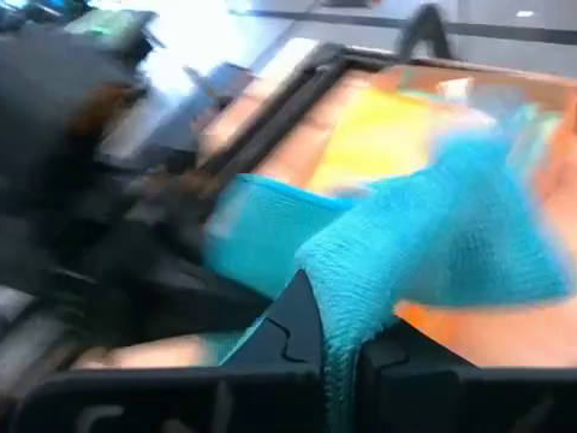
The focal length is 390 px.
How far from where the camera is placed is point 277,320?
0.075 m

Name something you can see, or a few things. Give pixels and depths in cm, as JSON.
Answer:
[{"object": "teal towel", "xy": [333, 315], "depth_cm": 7.9}]

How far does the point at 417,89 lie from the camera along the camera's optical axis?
1.127 ft

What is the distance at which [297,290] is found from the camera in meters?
0.090

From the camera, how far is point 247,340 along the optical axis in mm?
67

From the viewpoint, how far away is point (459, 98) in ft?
1.036

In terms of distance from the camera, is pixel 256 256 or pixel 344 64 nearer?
pixel 256 256

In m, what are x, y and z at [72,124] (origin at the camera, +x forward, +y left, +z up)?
(0.136, 0.075, 0.032)

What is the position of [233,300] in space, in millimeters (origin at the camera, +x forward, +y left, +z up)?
(155, 22, -33)

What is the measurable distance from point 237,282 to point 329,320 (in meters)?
0.091

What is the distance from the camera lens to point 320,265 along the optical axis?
94 mm

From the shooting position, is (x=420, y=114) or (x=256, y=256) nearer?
(x=256, y=256)

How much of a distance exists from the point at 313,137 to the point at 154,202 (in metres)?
0.370

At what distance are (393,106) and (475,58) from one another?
1350 mm

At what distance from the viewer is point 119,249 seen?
0.155 meters

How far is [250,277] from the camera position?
160mm

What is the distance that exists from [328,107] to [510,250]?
0.461m

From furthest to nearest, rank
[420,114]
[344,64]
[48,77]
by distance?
[344,64], [420,114], [48,77]
